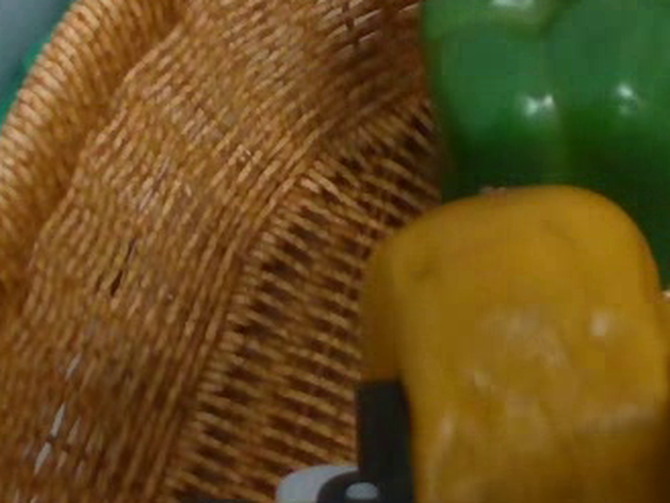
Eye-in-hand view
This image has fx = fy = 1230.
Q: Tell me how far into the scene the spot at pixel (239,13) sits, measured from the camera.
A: 30.1cm
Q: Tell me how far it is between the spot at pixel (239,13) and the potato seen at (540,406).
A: 15.6cm
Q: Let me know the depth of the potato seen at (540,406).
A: 17.7cm
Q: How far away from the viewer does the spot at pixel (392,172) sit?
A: 32.6cm
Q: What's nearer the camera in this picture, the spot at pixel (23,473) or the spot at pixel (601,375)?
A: the spot at pixel (601,375)
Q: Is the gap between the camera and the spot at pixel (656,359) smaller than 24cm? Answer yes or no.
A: yes
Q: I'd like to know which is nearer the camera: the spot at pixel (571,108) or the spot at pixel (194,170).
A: the spot at pixel (571,108)
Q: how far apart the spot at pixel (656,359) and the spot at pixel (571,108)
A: 7.6cm
